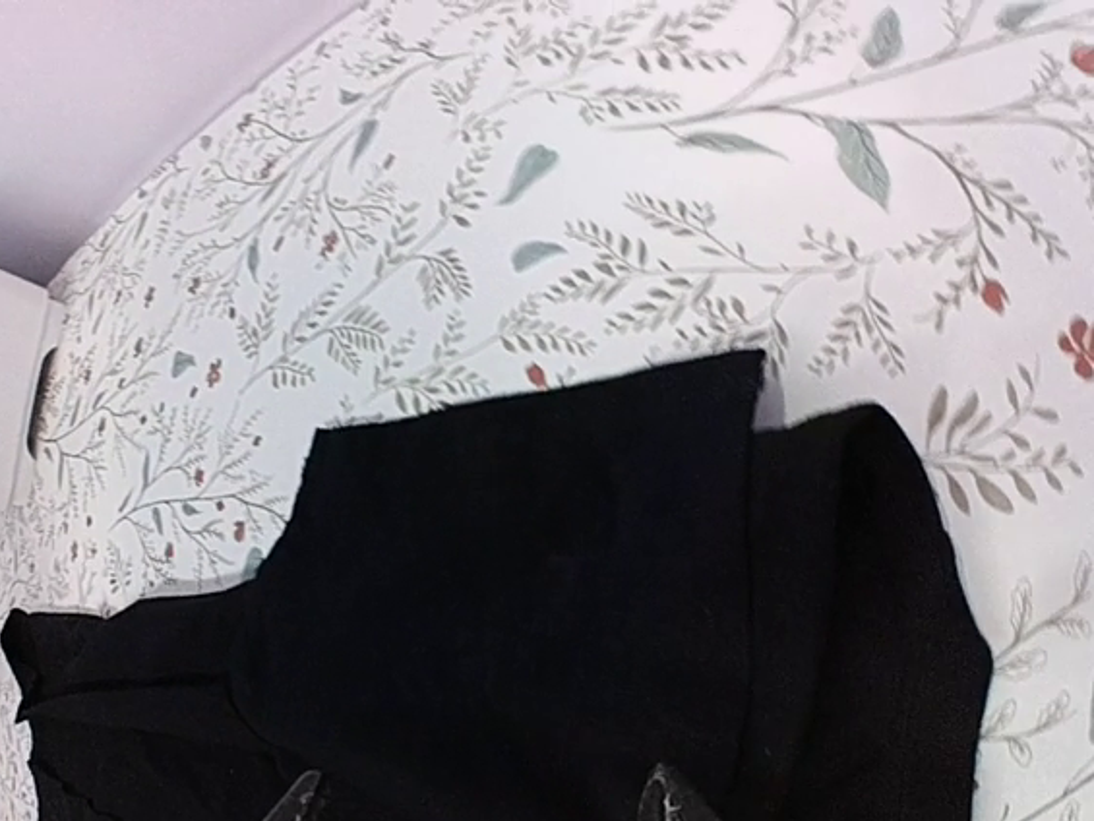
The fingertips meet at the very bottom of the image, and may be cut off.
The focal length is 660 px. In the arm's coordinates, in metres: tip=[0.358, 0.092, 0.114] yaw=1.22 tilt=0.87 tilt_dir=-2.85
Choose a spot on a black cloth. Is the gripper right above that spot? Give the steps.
Black cloth: at (519, 601)
Where the gripper would land: (680, 708)
Error right in the picture ≈ -0.053 m
Error up in the picture ≈ 0.032 m
Picture right, in the arm's axes = (cos(yaw), sin(yaw)) = (cos(1.22), sin(1.22)) = (0.344, 0.939)
Picture up, in the arm's axes = (-sin(yaw), cos(yaw)) = (-0.939, 0.344)
Move = error right × picture right + error up × picture up = -0.053 × (0.344, 0.939) + 0.032 × (-0.939, 0.344) = (-0.048, -0.039) m
Goal = tip + move = (0.358, 0.092) + (-0.048, -0.039) = (0.310, 0.053) m
Distance to move = √((-0.048)² + (-0.039)²) = 0.062 m
Lined up (within 0.02 m)? 0.062 ≥ 0.02, so no
